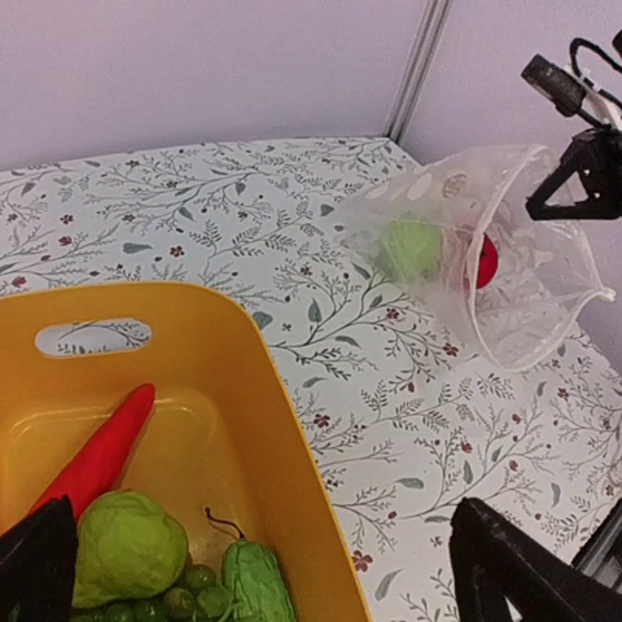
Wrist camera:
Estimate from the photo: is the green round fruit at <198, 575> within 0.4 metres of the gripper's fingertips in a straight line? -> yes
Robot gripper question: is the green leafy toy vegetable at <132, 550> more than 0.083 metres from the fingertips in a straight line? -> yes
